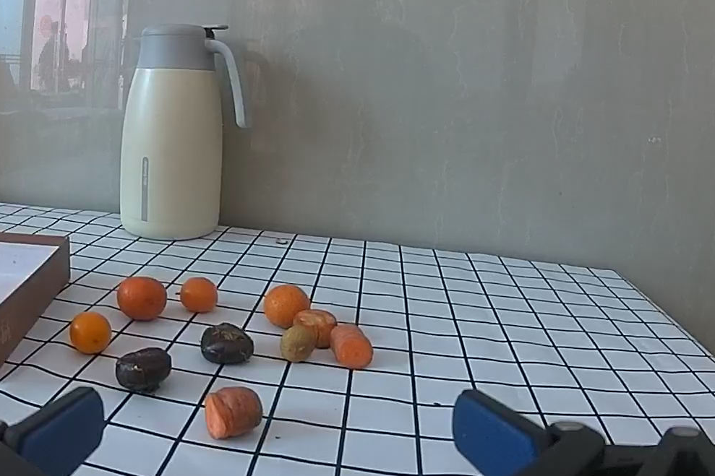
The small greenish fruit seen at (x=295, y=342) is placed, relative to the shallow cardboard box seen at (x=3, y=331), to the right in this shot.
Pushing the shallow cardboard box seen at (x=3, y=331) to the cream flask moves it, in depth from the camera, farther
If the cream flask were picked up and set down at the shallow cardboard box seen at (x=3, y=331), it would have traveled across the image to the left.
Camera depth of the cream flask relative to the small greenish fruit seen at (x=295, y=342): farther.
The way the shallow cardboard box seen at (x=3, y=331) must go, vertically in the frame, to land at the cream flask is up.
